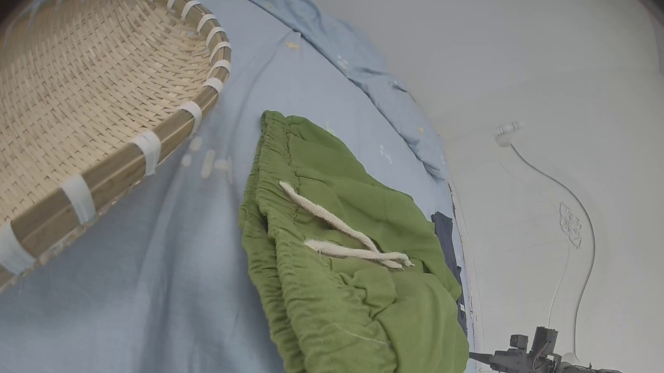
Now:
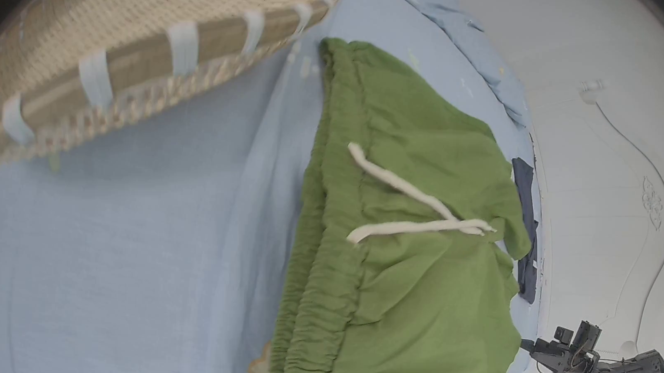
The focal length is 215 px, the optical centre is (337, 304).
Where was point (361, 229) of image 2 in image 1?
moved
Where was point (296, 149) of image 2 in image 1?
[189, 269]
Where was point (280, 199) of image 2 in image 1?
[174, 331]
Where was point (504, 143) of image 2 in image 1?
[423, 203]
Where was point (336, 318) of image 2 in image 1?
moved
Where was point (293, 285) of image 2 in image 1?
moved
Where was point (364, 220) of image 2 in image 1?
moved
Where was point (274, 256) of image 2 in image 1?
out of view
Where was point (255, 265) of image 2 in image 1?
out of view
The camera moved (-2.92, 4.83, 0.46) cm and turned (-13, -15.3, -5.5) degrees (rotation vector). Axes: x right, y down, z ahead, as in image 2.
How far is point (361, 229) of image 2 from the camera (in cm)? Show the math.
Same point in image 1: it moved, so can't triangulate
Depth ~ 12.4 cm
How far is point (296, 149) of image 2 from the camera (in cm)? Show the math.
Same point in image 1: (189, 269)
Lens distortion: too large to triangulate
Depth ~ 12.8 cm
